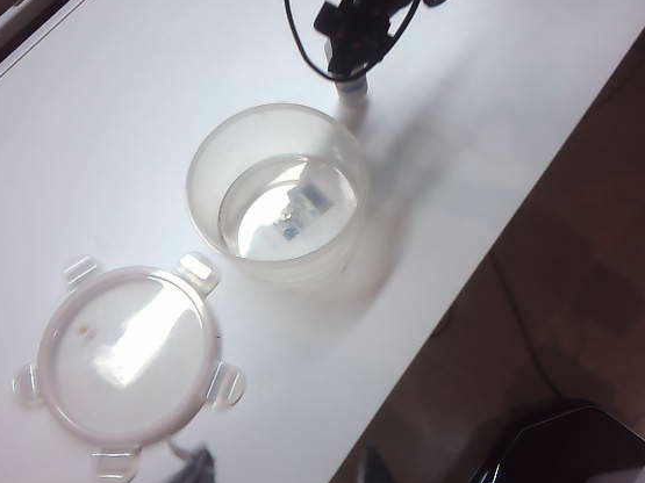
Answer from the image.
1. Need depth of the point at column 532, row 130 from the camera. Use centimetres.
52.9 cm from the camera.
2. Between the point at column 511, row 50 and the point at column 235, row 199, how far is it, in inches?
Best guess: 13.2 in.
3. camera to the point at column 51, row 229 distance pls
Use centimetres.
About 53.5 cm from the camera.
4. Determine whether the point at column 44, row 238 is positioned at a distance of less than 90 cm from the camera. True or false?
true
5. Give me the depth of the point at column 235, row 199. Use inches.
I'd estimate 20.9 in.
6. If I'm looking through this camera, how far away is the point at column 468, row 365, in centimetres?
It's 115.4 cm away.
